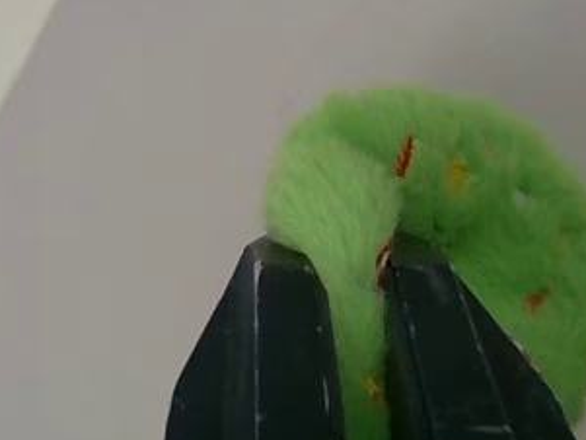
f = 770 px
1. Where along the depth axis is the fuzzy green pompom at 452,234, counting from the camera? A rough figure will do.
Approximately 10 cm.
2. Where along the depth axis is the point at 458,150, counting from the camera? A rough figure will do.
Approximately 10 cm.
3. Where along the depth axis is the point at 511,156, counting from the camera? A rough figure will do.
Approximately 10 cm.
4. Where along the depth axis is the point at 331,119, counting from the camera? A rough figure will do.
Approximately 10 cm.
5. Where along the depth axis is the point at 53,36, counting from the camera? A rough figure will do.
Approximately 37 cm.
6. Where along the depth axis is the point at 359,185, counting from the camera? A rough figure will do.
Approximately 9 cm.
